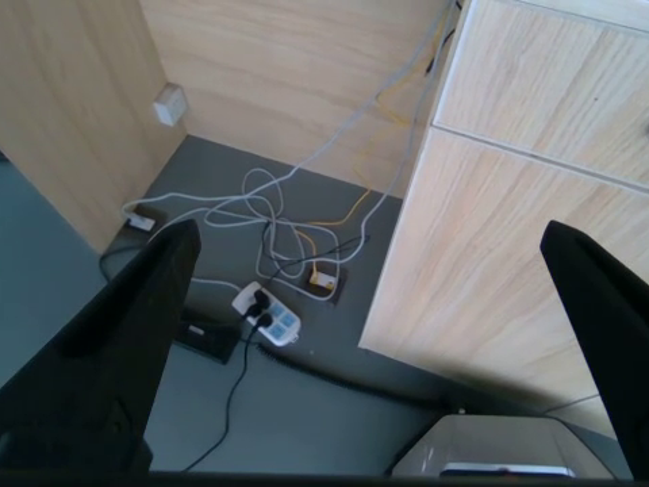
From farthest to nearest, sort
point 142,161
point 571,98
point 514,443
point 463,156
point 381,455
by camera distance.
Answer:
point 142,161, point 381,455, point 514,443, point 463,156, point 571,98

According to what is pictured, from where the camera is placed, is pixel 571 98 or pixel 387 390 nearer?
pixel 571 98

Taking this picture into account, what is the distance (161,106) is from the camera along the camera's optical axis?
110.8 cm

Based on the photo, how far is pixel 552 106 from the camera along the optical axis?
34.3 centimetres

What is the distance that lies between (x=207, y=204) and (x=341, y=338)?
48.4cm

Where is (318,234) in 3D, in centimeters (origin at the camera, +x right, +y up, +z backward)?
(-1.2, 2.2, -113.2)

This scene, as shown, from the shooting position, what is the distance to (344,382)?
975 mm

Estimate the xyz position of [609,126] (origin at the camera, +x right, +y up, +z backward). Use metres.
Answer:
(0.222, 0.091, -0.340)

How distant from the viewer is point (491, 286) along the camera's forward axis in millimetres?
589

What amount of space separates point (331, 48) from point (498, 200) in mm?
570

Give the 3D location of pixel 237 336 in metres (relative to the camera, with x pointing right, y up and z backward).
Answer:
(-0.191, -0.206, -1.006)

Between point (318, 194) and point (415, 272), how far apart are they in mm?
600

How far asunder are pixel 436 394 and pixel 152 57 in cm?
99.1

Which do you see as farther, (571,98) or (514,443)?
(514,443)

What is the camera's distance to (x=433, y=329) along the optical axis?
0.765 metres

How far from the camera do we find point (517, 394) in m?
0.892

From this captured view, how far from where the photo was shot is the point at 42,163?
34.41 inches

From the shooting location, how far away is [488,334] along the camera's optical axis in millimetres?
709

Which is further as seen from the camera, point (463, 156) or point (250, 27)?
point (250, 27)

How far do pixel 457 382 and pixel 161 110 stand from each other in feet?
3.081

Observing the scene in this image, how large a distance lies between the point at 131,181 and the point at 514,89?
99.0 centimetres

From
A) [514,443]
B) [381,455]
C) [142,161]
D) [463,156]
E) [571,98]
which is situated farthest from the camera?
[142,161]

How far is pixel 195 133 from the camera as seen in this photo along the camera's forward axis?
1257 millimetres
